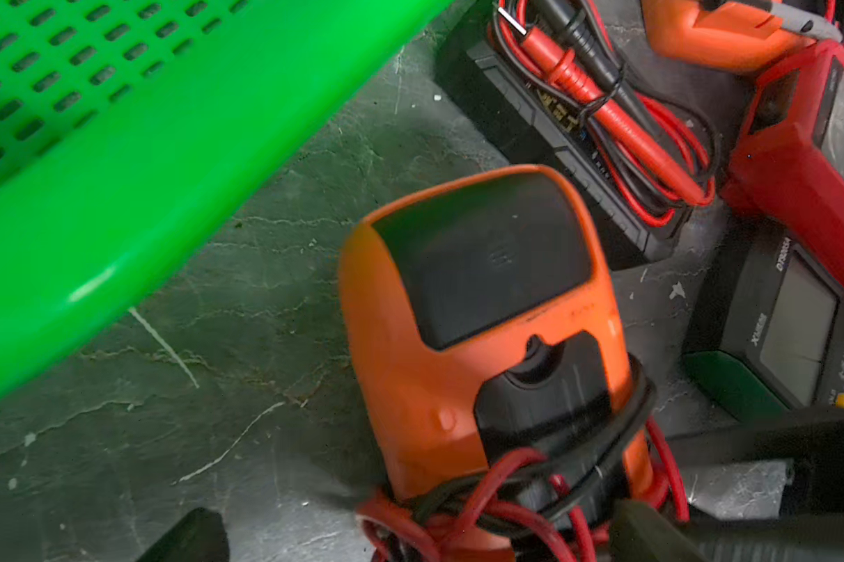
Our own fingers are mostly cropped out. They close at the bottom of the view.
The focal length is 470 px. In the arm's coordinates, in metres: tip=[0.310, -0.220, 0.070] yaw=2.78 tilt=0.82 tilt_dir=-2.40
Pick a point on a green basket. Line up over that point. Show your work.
Green basket: pixel (46, 60)
Where the gripper would land: (378, 511)
Error right in the image ~ -0.089 m
Error up in the image ~ 0.111 m
Image right, in the arm's axes = (cos(yaw), sin(yaw)) = (cos(2.78), sin(2.78)) = (-0.935, 0.354)
Image up, in the arm's axes = (-sin(yaw), cos(yaw)) = (-0.354, -0.935)
Move = error right * image right + error up * image up = -0.089 * (-0.935, 0.354) + 0.111 * (-0.354, -0.935) = (0.044, -0.135) m
New position = tip + move = (0.310, -0.220) + (0.044, -0.135) = (0.354, -0.355) m
Distance to move = sqrt(0.044**2 + (-0.135)**2) = 0.142 m
Lined up already (within 0.02 m)? 0.142 >= 0.02, so no
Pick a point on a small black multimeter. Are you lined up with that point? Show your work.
Small black multimeter: pixel (784, 347)
Where the gripper would land: (378, 511)
Error right in the image ~ 0.186 m
Error up in the image ~ 0.045 m
Image right, in the arm's axes = (cos(yaw), sin(yaw)) = (cos(2.78), sin(2.78)) = (-0.935, 0.354)
Image up, in the arm's axes = (-sin(yaw), cos(yaw)) = (-0.354, -0.935)
Move = error right * image right + error up * image up = 0.186 * (-0.935, 0.354) + 0.045 * (-0.354, -0.935) = (-0.190, 0.024) m
New position = tip + move = (0.310, -0.220) + (-0.190, 0.024) = (0.120, -0.196) m
Distance to move = sqrt((-0.190)**2 + 0.024**2) = 0.192 m
Lined up (within 0.02 m)? 0.192 >= 0.02, so no
